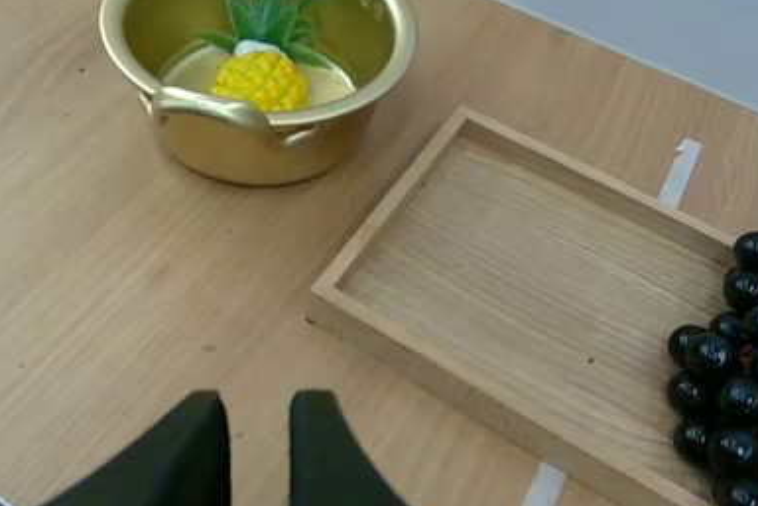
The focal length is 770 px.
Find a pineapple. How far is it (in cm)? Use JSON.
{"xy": [270, 38], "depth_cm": 43.8}
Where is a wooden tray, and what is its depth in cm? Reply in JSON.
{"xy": [520, 280], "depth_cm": 39.0}
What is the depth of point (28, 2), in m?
0.505
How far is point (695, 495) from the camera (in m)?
0.325
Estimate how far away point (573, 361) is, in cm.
36.2
